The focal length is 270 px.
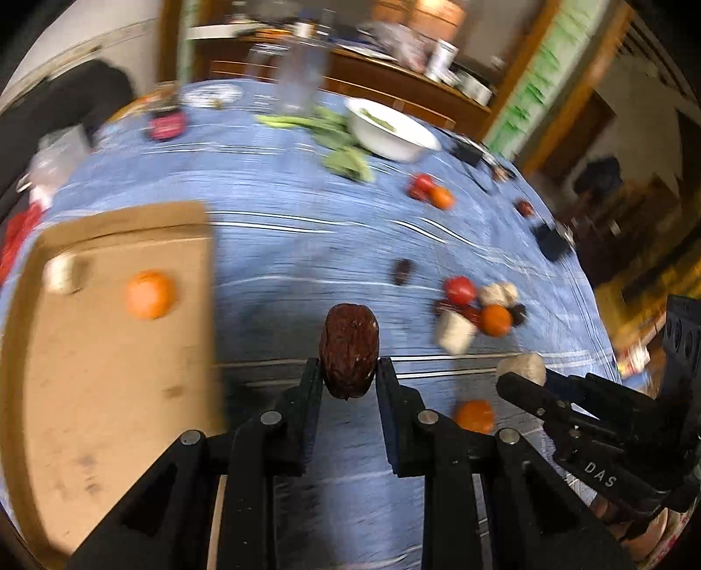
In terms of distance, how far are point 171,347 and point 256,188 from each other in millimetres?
184

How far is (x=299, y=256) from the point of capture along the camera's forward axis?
218mm

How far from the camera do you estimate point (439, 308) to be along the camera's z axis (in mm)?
235

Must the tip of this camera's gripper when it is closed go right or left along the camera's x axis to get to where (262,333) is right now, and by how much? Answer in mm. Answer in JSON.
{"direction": "left", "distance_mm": 62}

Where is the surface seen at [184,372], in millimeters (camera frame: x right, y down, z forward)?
(-111, 52, 152)

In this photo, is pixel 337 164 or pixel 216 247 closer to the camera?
pixel 216 247

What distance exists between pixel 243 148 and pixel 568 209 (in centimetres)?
390.5

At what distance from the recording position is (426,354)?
21.7 cm

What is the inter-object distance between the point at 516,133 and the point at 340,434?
1.250 meters

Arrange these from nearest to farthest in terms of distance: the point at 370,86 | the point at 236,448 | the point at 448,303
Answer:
the point at 236,448 < the point at 448,303 < the point at 370,86

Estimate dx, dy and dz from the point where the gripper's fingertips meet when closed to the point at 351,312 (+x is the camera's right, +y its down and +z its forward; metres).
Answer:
(0.001, -0.027, -0.007)

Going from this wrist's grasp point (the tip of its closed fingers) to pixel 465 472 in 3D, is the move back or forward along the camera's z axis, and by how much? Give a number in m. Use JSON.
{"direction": "back", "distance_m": 0.077}

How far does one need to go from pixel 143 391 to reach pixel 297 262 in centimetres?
15.4

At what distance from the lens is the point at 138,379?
0.136 metres

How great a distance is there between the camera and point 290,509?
0.420 feet

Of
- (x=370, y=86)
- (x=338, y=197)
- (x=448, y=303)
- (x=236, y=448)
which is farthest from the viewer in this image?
(x=370, y=86)

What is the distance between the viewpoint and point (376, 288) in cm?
23.7

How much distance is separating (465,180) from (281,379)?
0.438 m

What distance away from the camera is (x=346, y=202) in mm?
283

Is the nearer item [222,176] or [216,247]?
[216,247]

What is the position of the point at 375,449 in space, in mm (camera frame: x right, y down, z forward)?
(18, 106, 164)

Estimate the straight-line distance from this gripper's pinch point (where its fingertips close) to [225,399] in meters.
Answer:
0.090

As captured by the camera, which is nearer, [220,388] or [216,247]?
[220,388]

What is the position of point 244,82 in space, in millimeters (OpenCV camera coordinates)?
(-229, -465, 417)

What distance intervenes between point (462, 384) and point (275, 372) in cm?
15.5

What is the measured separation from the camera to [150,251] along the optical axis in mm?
188

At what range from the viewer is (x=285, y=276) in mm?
204
